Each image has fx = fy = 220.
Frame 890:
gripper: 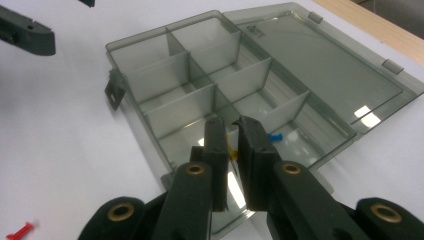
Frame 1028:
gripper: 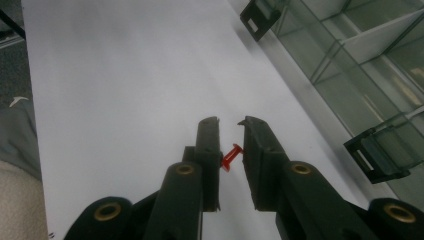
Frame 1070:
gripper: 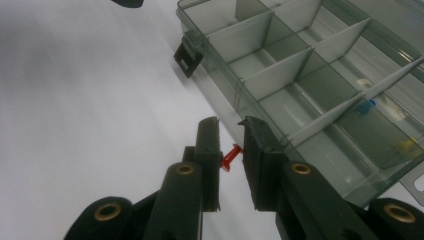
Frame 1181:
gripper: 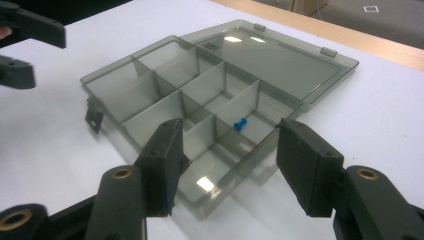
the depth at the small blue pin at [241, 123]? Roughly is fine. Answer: 223 millimetres
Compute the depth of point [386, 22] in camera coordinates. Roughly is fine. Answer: 1577 millimetres
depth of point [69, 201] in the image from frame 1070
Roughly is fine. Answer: 151 millimetres
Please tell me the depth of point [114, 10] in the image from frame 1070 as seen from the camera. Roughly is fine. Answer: 240 millimetres
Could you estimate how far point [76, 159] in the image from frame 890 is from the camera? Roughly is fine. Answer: 188 millimetres
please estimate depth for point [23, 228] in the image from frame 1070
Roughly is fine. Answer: 143 millimetres
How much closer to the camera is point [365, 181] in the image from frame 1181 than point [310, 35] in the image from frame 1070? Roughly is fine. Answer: 161 millimetres
